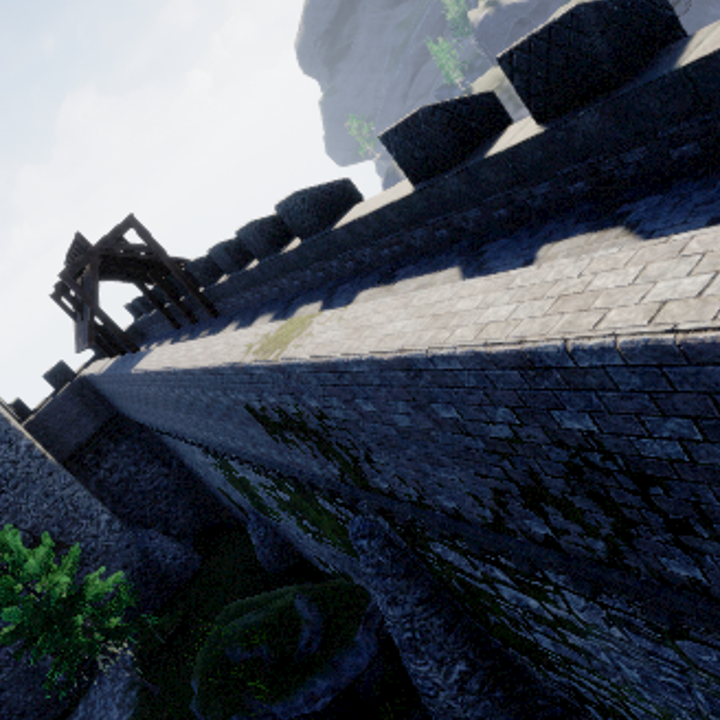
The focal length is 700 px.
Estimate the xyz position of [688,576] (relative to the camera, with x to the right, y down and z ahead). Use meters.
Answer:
(2.36, 1.58, 5.11)

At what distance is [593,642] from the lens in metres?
9.42

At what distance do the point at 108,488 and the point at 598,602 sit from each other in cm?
3089

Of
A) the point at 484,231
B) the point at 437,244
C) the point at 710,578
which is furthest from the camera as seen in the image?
the point at 437,244

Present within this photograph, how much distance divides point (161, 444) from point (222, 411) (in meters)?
23.3

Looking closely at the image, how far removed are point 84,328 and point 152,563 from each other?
1396 cm

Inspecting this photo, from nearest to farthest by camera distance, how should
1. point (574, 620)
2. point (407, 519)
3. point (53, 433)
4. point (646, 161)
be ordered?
point (646, 161) → point (574, 620) → point (407, 519) → point (53, 433)

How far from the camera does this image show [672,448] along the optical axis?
4136 mm

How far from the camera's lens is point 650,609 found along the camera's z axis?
6876 mm

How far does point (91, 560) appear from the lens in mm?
31403

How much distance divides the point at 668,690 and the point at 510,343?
259 inches

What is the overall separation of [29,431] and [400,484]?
1148 inches

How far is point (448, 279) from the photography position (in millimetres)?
10215

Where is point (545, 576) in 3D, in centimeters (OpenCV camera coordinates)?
(232, 276, 887)

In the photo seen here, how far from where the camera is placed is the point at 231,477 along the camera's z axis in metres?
24.9

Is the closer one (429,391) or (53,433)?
(429,391)

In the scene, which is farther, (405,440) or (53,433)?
(53,433)

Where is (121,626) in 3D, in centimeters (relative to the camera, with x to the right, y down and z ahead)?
(-873, 974, 2459)

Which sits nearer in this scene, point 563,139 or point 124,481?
point 563,139

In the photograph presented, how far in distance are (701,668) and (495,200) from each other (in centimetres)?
639

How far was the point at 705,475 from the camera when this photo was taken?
4096 mm

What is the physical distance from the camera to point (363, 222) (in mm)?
13104

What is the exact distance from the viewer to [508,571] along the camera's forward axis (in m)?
9.84
